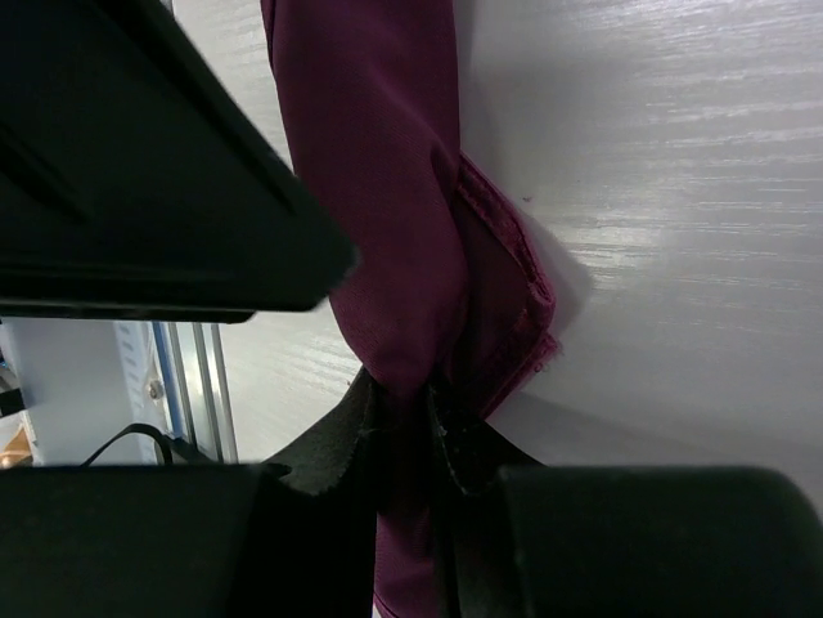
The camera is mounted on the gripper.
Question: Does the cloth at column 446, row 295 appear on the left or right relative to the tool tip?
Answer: right

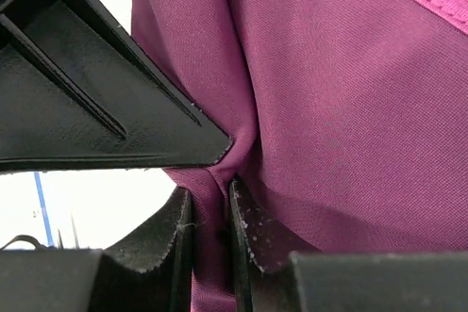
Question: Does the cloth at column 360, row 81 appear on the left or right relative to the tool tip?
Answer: right

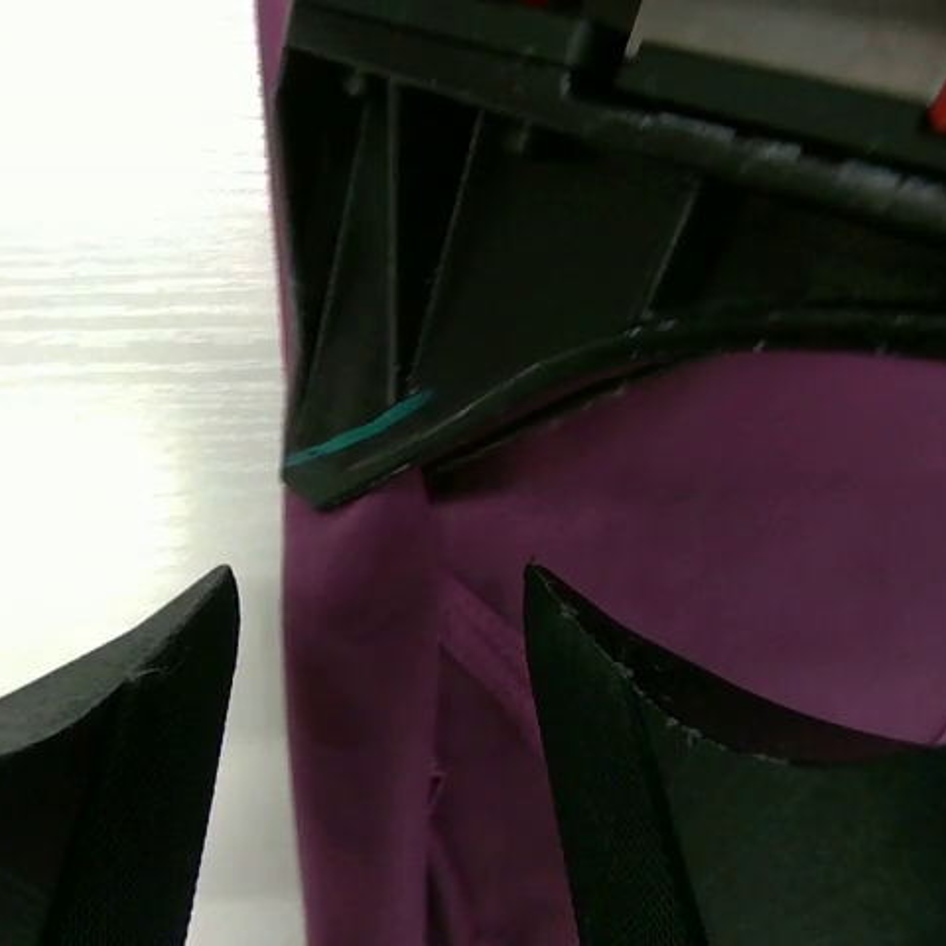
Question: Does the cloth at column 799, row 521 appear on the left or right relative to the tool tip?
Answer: right

